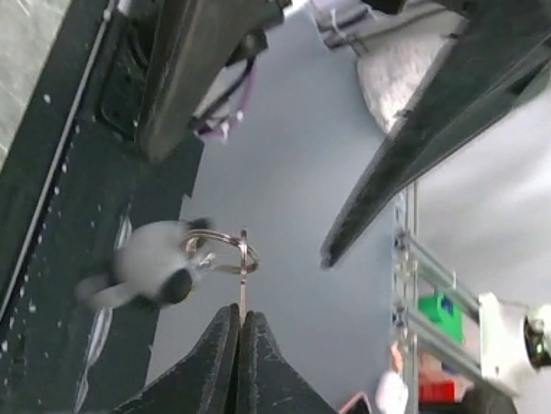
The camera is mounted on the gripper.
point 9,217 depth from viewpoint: 394 mm.
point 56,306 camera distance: 398 mm.
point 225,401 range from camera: 86 mm.
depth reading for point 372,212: 132 mm.
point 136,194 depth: 480 mm.
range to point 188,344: 481 mm.
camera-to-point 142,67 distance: 513 mm.
